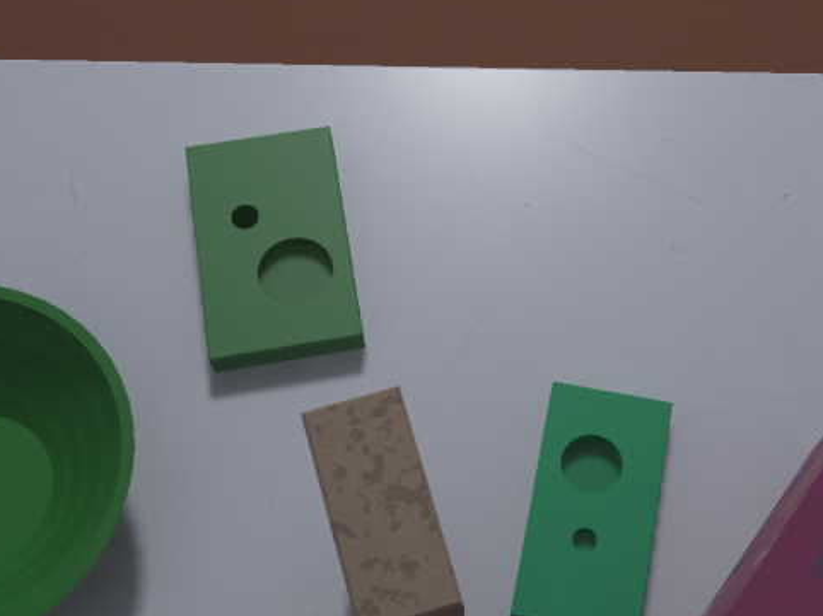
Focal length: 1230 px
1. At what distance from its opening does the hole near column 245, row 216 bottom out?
Approx. 0.9 cm.
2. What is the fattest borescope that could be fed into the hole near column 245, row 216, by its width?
Approx. 0.9 cm.
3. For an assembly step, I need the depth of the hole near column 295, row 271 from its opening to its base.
Approx. 0.5 cm.
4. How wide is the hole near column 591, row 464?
Approx. 1.9 cm.
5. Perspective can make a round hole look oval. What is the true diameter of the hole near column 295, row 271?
Approx. 2.4 cm.
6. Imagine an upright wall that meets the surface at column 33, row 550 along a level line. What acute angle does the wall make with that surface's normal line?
Approx. 39 degrees.
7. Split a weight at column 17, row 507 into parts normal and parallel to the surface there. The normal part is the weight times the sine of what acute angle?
Approx. 90 degrees.
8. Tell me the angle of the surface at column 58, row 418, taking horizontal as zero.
Approx. 40 degrees.
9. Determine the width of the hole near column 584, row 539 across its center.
Approx. 0.7 cm.
